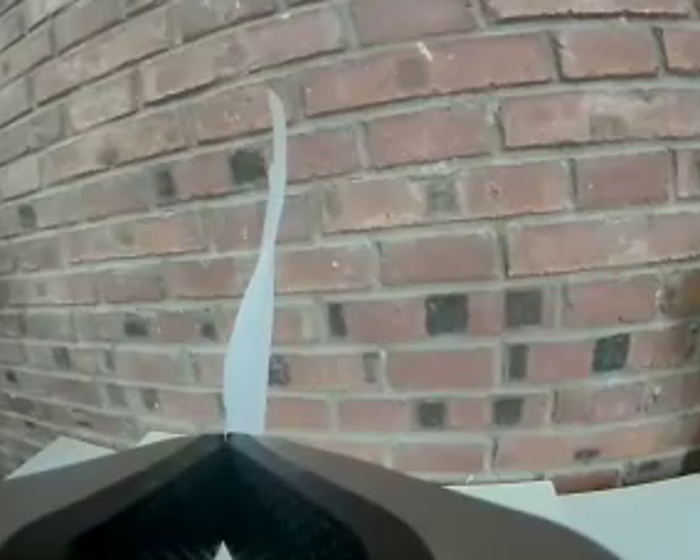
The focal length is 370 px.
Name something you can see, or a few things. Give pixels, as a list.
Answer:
- sheet (250,358)

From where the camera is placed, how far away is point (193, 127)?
359 millimetres

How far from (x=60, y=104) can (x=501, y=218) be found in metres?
0.543

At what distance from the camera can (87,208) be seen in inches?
15.50

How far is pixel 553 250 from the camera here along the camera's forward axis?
36.7 centimetres

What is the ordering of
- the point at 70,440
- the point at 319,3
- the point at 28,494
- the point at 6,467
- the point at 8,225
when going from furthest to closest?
the point at 6,467 → the point at 70,440 → the point at 8,225 → the point at 319,3 → the point at 28,494

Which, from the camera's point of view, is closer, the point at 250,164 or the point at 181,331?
the point at 250,164

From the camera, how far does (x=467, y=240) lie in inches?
14.63

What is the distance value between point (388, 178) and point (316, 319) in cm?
16.5

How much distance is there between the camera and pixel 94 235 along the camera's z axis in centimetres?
40.4

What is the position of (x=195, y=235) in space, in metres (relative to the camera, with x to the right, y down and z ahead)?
(-0.172, -0.051, 0.393)

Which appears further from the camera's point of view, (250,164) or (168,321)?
(168,321)

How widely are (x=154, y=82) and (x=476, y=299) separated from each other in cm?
42.0

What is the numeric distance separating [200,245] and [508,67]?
36.5 cm

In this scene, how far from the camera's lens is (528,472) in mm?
439

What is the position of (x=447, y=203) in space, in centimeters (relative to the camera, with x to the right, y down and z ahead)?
(9.5, -7.2, 36.3)

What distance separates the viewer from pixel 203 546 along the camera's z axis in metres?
0.092

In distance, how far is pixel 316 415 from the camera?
0.444 m
